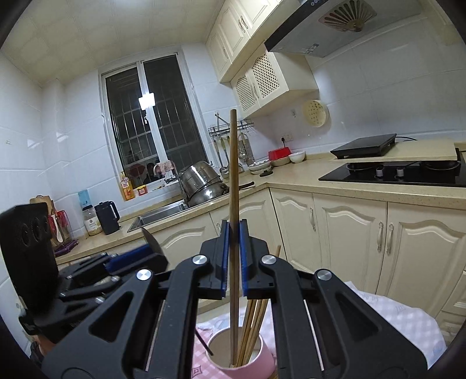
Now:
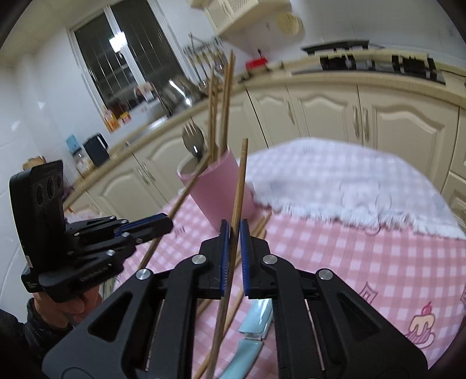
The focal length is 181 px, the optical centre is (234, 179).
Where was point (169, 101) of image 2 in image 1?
[188, 186]
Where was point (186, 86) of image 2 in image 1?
[207, 174]
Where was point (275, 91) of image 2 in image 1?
[299, 196]
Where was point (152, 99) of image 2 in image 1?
[171, 179]
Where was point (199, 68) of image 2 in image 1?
[222, 152]
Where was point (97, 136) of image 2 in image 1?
[109, 204]
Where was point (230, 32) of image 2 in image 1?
[256, 116]
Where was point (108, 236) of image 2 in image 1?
moved
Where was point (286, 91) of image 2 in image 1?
[311, 198]
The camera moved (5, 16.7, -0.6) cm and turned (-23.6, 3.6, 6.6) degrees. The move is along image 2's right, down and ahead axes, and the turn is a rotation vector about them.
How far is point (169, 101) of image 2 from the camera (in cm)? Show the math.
Same point in image 1: (188, 186)
Lens distortion: too large to triangulate
Depth by eye ≈ 122.2 cm
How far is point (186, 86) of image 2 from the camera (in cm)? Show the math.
Same point in image 1: (207, 174)
Lens distortion: too large to triangulate
Depth by eye ≈ 119.8 cm
